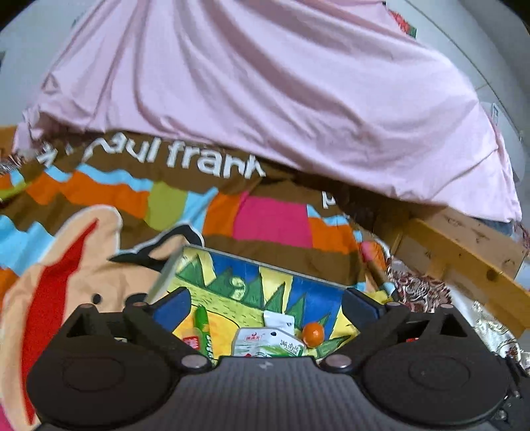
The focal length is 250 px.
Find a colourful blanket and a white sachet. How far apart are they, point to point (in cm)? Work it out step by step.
Colourful blanket: pixel (275, 219), depth: about 43.7 cm
White sachet: pixel (279, 321), depth: about 31.7 cm
Gap in the image plane: about 14.2 cm
Depth gap = 43.7 - 31.7 = 12.0 cm
Total distance = sqrt(gap in the image plane^2 + depth gap^2) = sqrt(14.2^2 + 12.0^2) = 18.6 cm
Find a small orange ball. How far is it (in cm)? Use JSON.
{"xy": [313, 332], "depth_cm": 29.1}
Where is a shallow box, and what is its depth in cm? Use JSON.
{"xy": [264, 268], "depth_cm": 36.8}
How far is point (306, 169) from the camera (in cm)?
54.1
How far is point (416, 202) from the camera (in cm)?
54.0
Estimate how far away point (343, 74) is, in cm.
48.0
